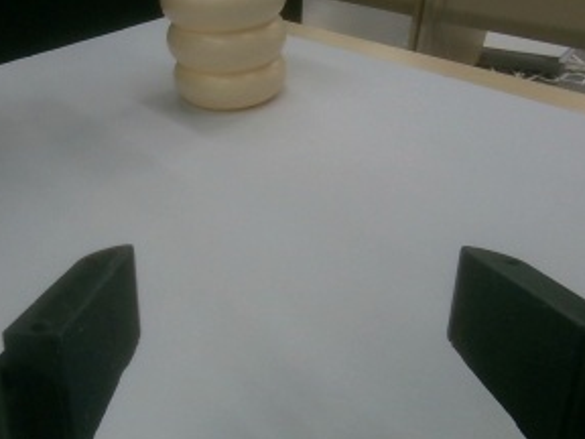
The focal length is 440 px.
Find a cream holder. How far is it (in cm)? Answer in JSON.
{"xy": [228, 31], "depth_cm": 34.3}
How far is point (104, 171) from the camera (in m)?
0.324
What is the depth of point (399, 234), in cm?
25.6
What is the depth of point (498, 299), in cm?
8.6
